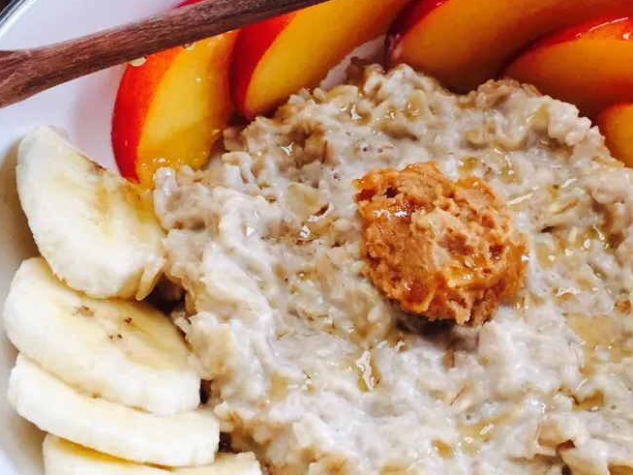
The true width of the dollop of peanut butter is 2.5 centimetres.
